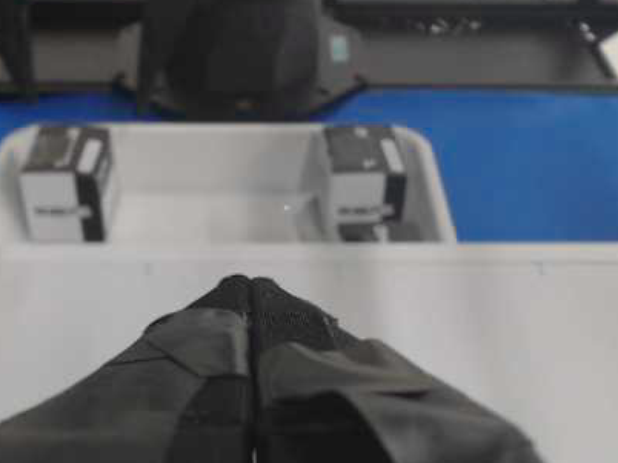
How much greater is the camera distance to the spot at (369, 19) than to the spot at (612, 257)?
39.3 centimetres.
What's the length of the vector from the tray at (209, 169) to the spot at (369, 19)?
30.8 centimetres.
From where this photo was taken, how far away is the tray at (209, 169)?
66.4 centimetres.
Where along the depth axis is the spot at (212, 119), counting from the camera?
71.7 centimetres.
Measure the straight-line distance from the spot at (612, 257) to the spot at (192, 203).
27.7 centimetres.
The spot at (76, 256) is how far from the camera?
48.7 centimetres.
The spot at (540, 114) — depth?
76.9 centimetres.
